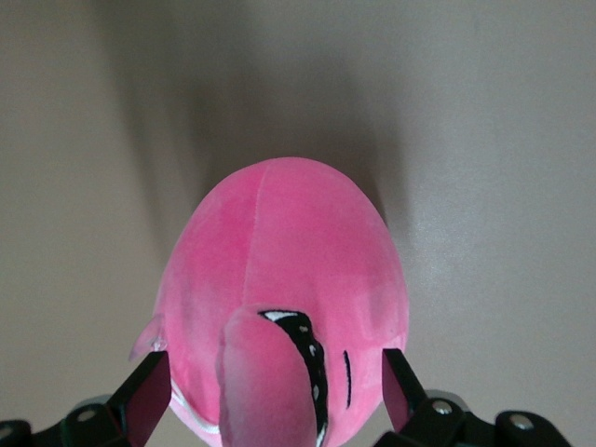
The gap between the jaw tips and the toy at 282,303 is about 3.0 cm.
